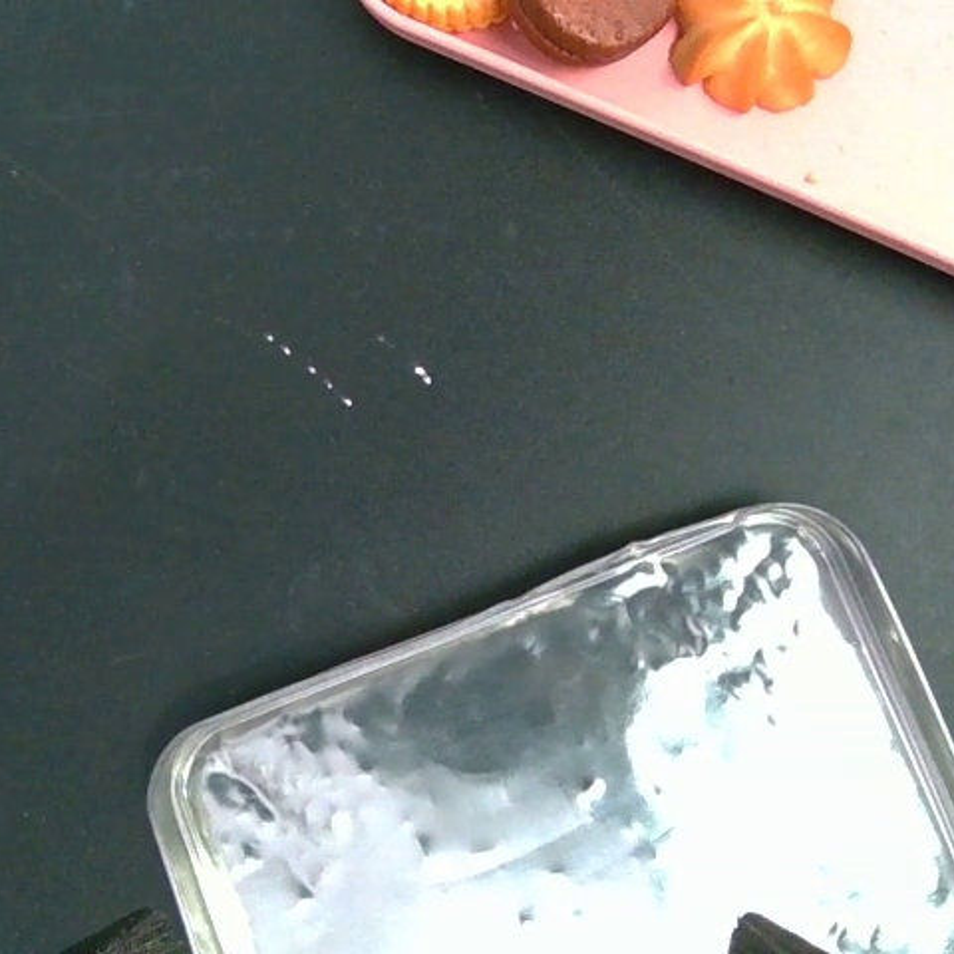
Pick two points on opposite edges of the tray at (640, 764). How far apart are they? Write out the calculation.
Real span ≈ 18.5 cm
Edges: (191, 729), (943, 729)
Span in the image = 943 − 191 = 752 px
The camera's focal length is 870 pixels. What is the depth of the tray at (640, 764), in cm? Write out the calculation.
Distance from the camera = focal length × real span ÷ span in the image = 870 × 18.5 ÷ 752 = 21.4 cm
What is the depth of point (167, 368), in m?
0.227
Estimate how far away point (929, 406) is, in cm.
21.4
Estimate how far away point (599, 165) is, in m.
0.221
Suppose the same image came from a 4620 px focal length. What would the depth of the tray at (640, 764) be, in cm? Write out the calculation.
Distance from the camera = focal length × real span ÷ span in the image = 4620 × 18.5 ÷ 752 = 113.7 cm
